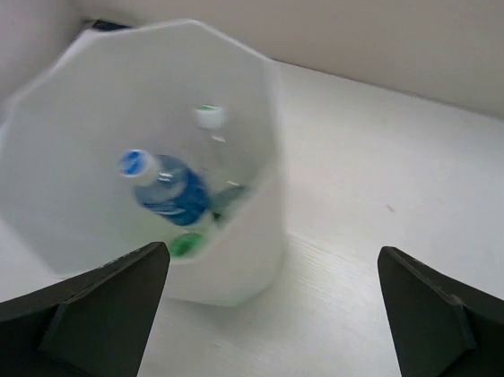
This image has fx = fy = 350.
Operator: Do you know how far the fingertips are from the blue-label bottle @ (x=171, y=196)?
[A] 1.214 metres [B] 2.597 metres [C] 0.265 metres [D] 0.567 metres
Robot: C
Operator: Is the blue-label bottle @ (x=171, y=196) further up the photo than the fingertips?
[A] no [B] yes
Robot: B
